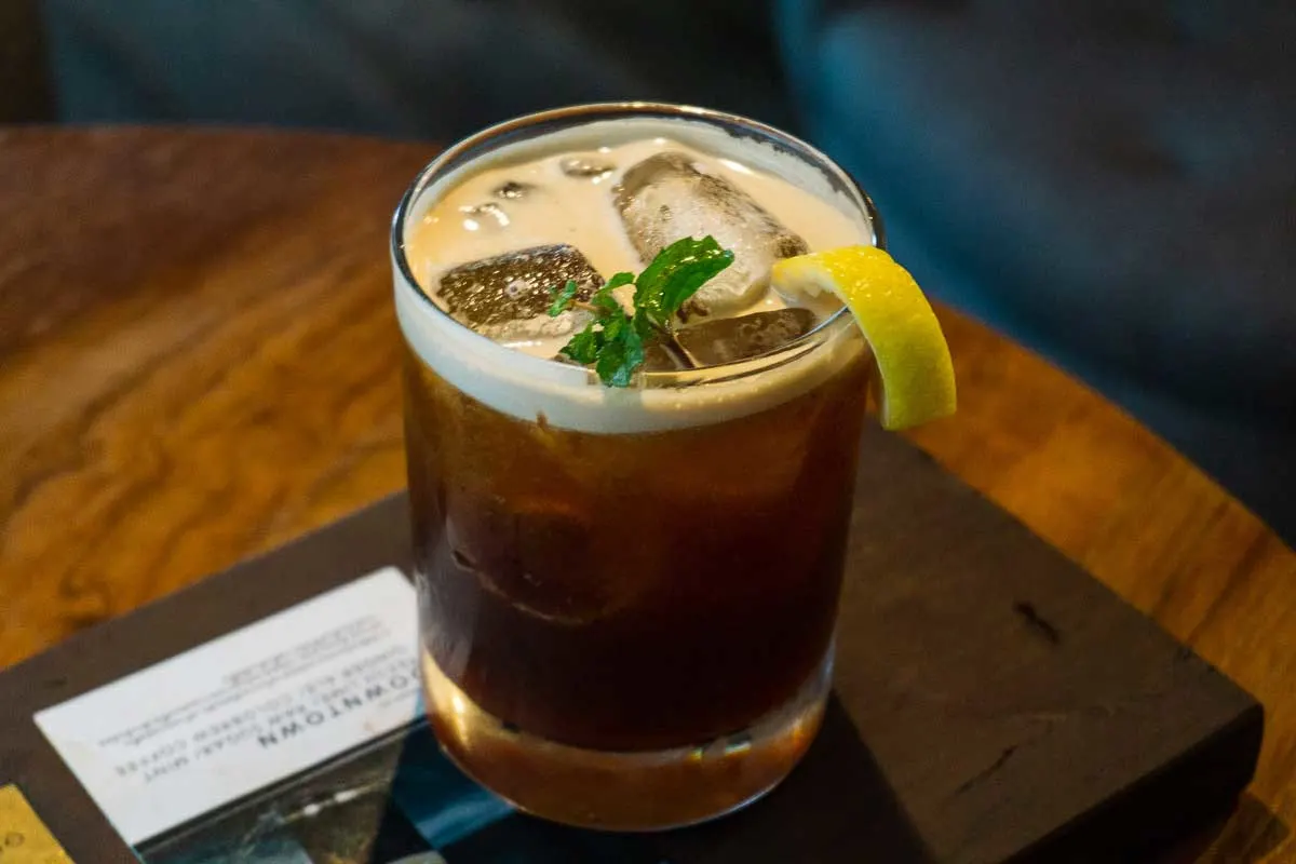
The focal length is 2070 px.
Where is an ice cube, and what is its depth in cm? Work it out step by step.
Location: (701, 214)
Edges: (626, 175), (769, 266)
Span in the image = √((769 − 626)² + (266 − 175)²) = 169 px
Actual span ≈ 3.1 cm
Distance from the camera = focal length × actual span / span in the image = 2070 × 3.1 / 169 = 38.0 cm
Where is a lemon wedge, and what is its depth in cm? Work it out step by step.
Location: (882, 326)
Edges: (823, 252), (952, 414)
Span in the image = √((952 − 823)² + (414 − 252)²) = 207 px
Actual span ≈ 3.5 cm
Distance from the camera = focal length × actual span / span in the image = 2070 × 3.5 / 207 = 35.0 cm
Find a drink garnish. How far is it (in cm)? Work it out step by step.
Location: (648, 306)
Edges: (571, 359), (718, 244)
Span in the image = √((718 − 571)² + (359 − 244)²) = 187 px
Actual span ≈ 3.1 cm
Distance from the camera = focal length × actual span / span in the image = 2070 × 3.1 / 187 = 34.3 cm
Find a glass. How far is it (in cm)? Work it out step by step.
Location: (626, 543)
Edges: (610, 108), (636, 828)
Span in the image = √((636 − 610)² + (828 − 108)²) = 720 px
Actual span ≈ 12.7 cm
Distance from the camera = focal length × actual span / span in the image = 2070 × 12.7 / 720 = 36.5 cm
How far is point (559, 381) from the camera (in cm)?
33.4
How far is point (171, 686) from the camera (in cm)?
41.5
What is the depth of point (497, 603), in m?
0.370
